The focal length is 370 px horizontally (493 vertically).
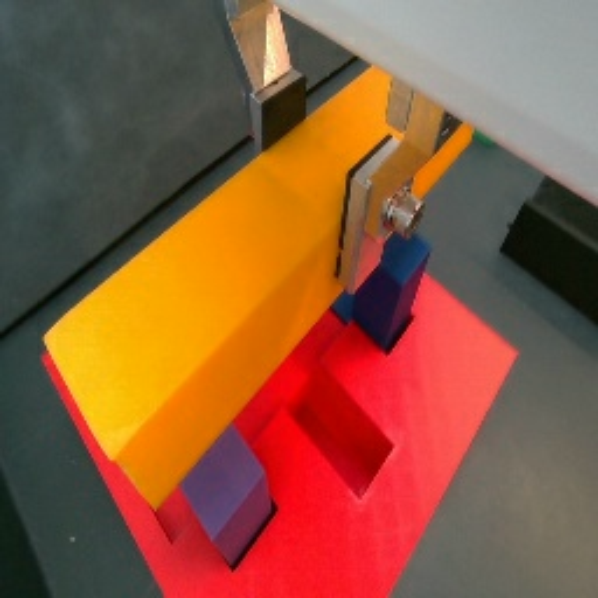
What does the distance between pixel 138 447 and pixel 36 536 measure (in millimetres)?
229

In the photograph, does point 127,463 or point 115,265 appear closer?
point 127,463

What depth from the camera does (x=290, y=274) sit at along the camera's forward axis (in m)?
0.110

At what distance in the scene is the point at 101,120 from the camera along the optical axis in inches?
13.62

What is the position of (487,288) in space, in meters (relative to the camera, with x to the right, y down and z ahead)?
(0.181, -0.009, 0.338)

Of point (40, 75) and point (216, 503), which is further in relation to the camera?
point (40, 75)

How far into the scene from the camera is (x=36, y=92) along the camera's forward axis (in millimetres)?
319

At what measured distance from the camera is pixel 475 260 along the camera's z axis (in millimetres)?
353

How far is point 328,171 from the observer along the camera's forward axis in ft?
0.428

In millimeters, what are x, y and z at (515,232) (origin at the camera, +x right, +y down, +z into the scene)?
(207, -48, 337)

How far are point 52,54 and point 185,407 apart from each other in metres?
0.347

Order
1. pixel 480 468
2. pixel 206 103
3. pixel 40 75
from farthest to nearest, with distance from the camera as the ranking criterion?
1. pixel 206 103
2. pixel 40 75
3. pixel 480 468

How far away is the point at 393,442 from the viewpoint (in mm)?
221

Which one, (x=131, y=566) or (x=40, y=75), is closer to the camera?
(x=131, y=566)

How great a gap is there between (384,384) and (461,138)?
0.388 feet

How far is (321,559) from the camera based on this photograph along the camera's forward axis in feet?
0.634

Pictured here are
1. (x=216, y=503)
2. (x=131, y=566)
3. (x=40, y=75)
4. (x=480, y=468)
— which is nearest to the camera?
(x=216, y=503)

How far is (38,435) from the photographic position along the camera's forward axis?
0.278 m

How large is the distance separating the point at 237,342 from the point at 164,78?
34.7cm

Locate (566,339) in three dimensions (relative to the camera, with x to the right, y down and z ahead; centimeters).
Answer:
(23.7, 2.5, 31.3)

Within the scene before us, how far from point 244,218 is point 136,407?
0.179ft

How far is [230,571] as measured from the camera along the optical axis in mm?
191

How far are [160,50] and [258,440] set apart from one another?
317 mm
